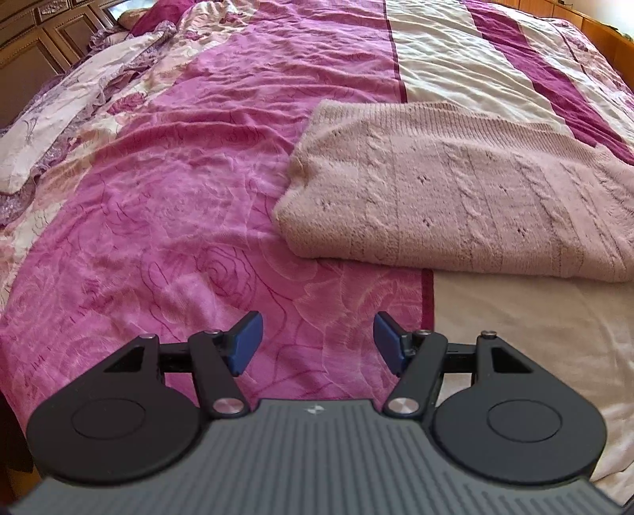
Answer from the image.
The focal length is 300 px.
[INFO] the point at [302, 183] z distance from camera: 0.243 m
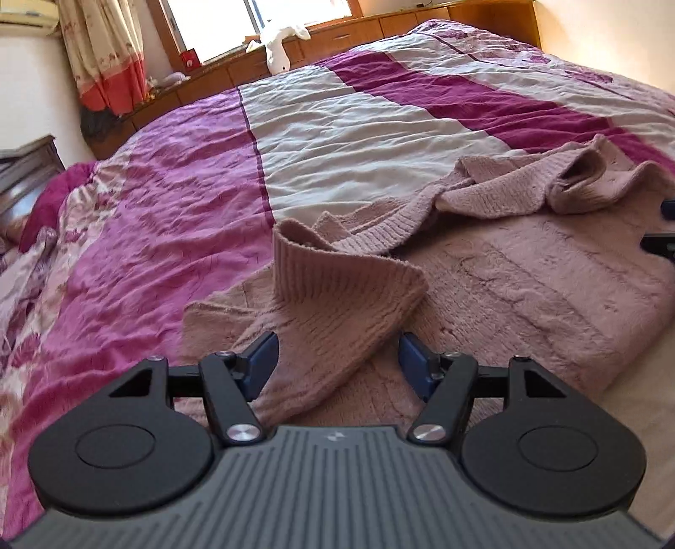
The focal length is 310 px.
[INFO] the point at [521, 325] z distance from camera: 0.132 m
